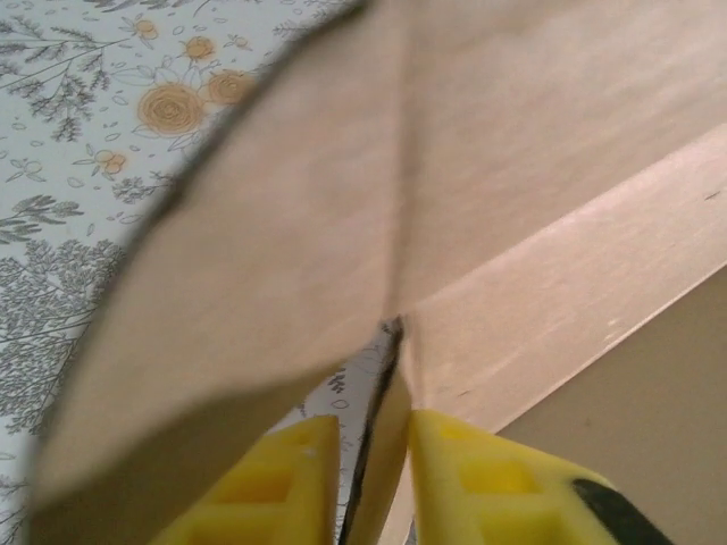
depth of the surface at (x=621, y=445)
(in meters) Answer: 0.178 meters, roughly.
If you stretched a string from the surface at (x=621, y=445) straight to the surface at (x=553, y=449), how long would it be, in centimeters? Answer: Just about 2.9 centimeters.
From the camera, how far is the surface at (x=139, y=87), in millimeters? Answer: Maybe 285 millimeters.
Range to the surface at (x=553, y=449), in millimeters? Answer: Looks like 176 millimeters.
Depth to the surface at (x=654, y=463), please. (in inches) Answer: Estimated at 6.9 inches.
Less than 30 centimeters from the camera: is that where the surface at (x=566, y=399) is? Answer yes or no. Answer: Yes
